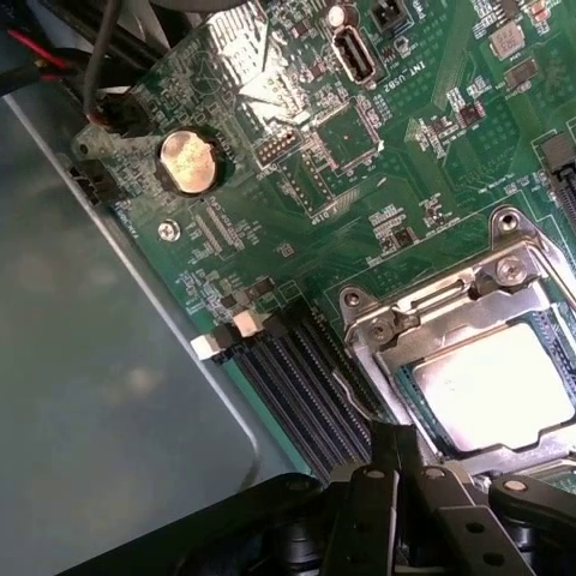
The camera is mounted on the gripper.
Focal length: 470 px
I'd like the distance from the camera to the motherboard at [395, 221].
15.0 cm
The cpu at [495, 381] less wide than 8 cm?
yep
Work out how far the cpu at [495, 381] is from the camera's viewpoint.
15.4 cm
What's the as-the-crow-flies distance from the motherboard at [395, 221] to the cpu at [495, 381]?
6.1 cm
